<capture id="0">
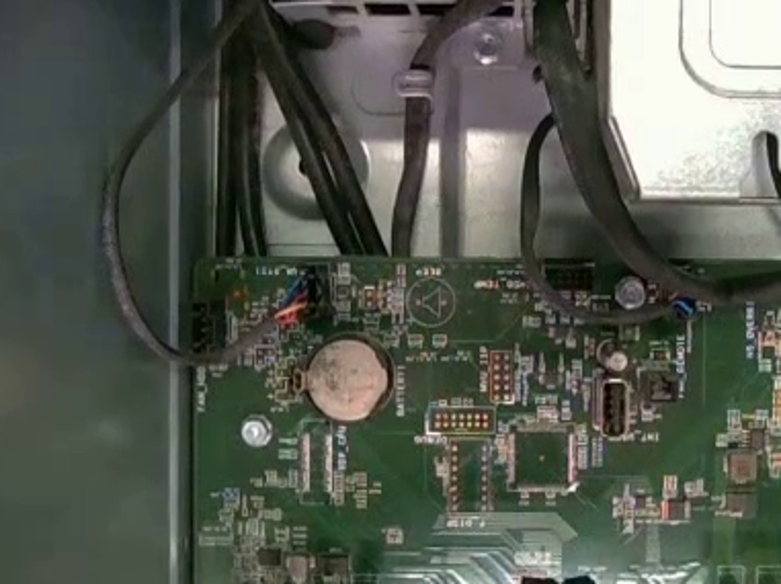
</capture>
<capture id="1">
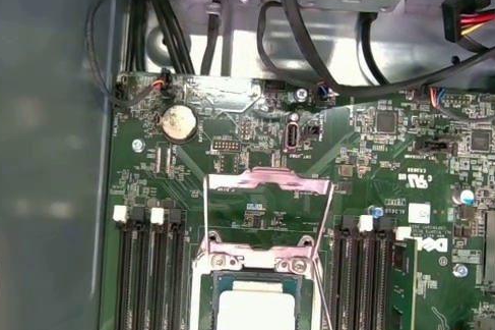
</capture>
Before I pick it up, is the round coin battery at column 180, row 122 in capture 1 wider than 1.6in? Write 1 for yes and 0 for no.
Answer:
0
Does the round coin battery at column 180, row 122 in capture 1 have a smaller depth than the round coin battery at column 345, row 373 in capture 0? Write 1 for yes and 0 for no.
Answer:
0
